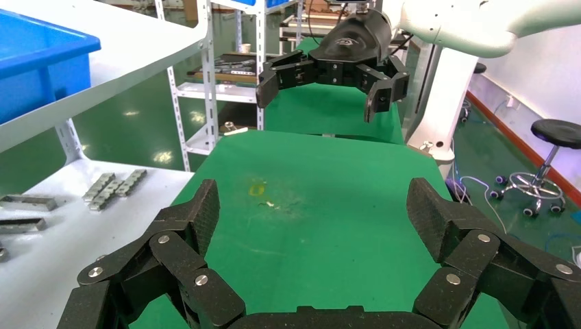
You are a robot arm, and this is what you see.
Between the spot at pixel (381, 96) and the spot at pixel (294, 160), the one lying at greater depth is the spot at pixel (294, 160).
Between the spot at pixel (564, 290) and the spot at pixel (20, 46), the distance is 0.562 meters.
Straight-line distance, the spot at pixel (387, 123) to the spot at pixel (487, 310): 0.891 meters.
